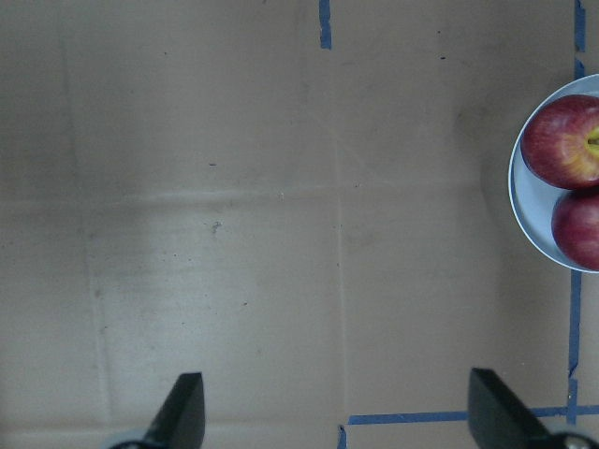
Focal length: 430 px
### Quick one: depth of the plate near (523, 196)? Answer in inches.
15.9 in

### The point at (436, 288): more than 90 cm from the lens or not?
no

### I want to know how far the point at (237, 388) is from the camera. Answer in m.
0.439 m

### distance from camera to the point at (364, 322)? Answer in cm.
43.0 cm

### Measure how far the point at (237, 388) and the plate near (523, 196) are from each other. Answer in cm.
33.6 cm

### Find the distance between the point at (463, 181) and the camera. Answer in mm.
414 mm

